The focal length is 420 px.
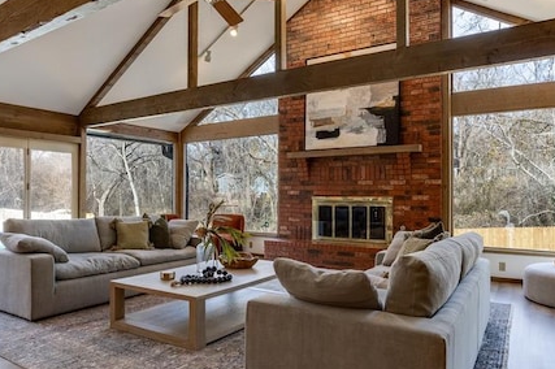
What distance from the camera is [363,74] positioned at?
3908 millimetres

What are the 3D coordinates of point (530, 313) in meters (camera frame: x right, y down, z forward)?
(2.37, 1.22, 4.00)

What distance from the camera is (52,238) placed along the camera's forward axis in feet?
14.9

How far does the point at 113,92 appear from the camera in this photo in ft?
22.2

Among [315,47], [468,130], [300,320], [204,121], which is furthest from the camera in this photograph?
[204,121]

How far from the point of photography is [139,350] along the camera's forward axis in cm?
301

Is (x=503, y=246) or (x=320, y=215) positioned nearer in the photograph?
(x=503, y=246)

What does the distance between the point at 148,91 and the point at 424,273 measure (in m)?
6.24

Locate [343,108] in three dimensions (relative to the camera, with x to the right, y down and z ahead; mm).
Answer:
(957, -1097, 6199)

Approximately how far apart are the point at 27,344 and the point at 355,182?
174 inches

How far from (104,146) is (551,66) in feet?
22.3

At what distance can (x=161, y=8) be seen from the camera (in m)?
5.96

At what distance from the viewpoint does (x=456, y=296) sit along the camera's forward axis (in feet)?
7.50

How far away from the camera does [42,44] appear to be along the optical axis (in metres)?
5.37

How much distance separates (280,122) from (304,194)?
1245 millimetres

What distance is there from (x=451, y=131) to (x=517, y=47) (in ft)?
8.17

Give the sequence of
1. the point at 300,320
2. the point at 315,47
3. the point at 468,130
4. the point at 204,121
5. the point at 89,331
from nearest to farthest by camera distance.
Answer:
the point at 300,320 → the point at 89,331 → the point at 468,130 → the point at 315,47 → the point at 204,121

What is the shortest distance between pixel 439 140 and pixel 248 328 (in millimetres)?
4187

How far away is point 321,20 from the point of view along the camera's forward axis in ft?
21.6

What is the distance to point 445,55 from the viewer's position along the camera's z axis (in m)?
3.50

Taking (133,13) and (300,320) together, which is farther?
(133,13)

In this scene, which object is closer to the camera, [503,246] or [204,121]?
[503,246]

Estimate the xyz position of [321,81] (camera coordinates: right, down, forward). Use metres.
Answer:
(0.43, -1.00, 4.15)
